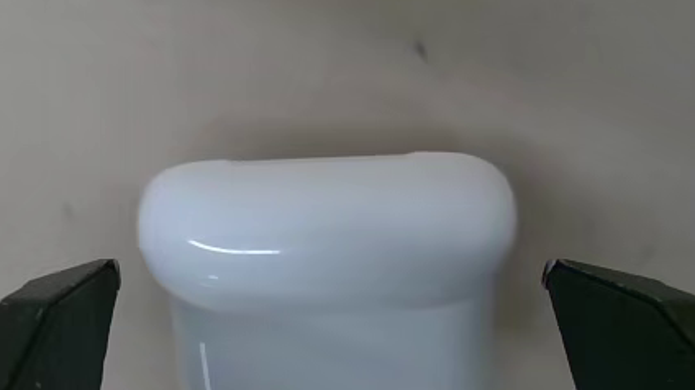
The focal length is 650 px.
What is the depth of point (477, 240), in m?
0.083
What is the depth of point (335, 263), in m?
0.084
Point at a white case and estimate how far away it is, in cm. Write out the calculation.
Position in the image: (328, 297)
Edges: (171, 299), (492, 299)
Size in the image = 492 - 171 = 321 px
Physical size ≈ 4.6 cm
Distance = focal length · physical size / size in the image = 650 · 4.6 / 321 = 9.3 cm
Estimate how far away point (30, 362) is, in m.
0.068
